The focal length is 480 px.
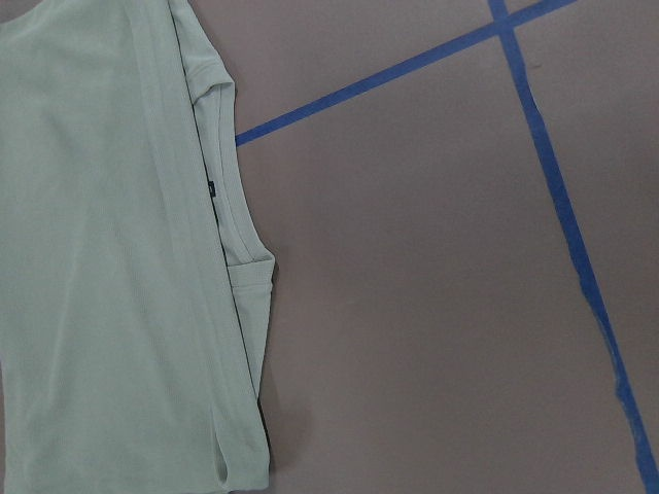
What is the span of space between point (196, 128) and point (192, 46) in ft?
0.251

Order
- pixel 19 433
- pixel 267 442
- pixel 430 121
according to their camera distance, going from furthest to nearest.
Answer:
pixel 19 433 → pixel 267 442 → pixel 430 121

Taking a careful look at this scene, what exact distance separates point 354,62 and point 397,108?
5.4 centimetres

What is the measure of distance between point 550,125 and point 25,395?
53.6cm

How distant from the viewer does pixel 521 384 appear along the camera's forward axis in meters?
0.315

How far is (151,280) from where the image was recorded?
435 mm

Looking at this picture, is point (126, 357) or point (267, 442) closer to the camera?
point (267, 442)

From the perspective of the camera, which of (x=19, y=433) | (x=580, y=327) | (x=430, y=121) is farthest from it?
(x=19, y=433)

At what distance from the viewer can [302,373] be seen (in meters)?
0.375

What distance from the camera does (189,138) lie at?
1.396ft

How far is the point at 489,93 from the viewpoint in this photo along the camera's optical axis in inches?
13.16

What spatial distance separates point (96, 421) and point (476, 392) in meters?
0.345

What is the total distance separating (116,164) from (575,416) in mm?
438

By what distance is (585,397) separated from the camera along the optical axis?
0.987ft

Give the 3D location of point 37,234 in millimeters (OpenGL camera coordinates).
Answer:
(-305, 12, -494)

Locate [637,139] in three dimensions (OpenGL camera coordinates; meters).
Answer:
(0.193, 0.067, -0.299)

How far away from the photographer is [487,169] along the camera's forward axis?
1.089 ft

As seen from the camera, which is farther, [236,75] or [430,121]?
[236,75]

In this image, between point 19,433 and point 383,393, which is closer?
point 383,393

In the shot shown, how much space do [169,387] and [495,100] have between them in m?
0.352

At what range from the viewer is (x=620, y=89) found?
11.97 inches

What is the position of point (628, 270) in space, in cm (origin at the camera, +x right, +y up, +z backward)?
(18.6, -1.5, -29.6)

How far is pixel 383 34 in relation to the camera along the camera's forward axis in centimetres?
36.7
